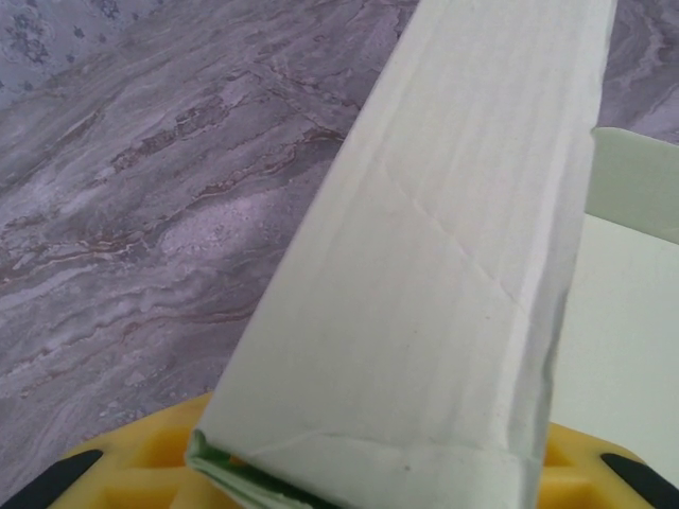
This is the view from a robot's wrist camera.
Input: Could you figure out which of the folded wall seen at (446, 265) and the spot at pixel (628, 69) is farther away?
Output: The spot at pixel (628, 69) is further.
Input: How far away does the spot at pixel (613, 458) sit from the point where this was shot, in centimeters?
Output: Looks like 6.1 cm.
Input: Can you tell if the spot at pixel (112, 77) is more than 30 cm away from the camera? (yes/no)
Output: Yes
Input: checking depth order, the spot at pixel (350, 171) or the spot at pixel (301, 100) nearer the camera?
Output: The spot at pixel (350, 171), I think.
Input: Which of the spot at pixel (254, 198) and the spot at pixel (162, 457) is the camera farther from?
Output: The spot at pixel (254, 198) is the more distant one.
